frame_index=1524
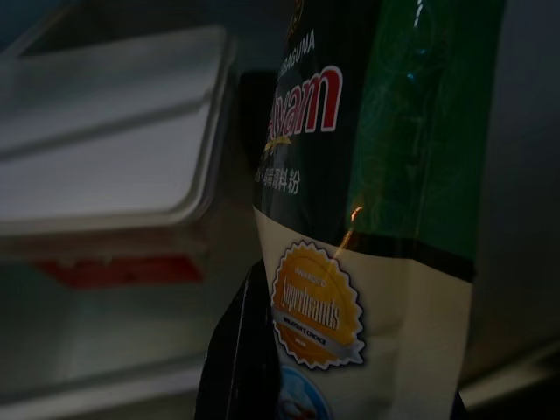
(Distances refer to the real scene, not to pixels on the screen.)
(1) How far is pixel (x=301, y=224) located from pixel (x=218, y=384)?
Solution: I get 3.3 centimeters.
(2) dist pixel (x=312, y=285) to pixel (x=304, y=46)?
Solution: My estimate is 4.7 centimeters.
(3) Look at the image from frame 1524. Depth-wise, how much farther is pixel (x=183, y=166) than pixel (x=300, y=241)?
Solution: Depth difference is 9.9 centimeters.
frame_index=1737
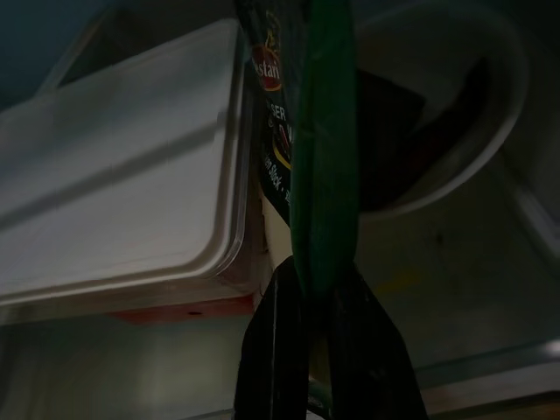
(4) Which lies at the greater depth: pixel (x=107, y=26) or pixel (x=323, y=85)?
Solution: Pixel (x=107, y=26) is deeper.
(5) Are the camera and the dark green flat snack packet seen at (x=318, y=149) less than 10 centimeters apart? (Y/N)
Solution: Y.
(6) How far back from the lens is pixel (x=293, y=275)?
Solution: Estimated at 8.2 centimeters.
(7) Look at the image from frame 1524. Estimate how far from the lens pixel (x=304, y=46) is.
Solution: Looks like 7.1 centimeters.
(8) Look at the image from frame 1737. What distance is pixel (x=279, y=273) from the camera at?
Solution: Around 8.1 centimeters.
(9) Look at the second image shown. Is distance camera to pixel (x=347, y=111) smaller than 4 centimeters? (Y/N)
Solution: N.
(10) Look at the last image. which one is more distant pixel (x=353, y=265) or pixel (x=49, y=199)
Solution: I think pixel (x=49, y=199).
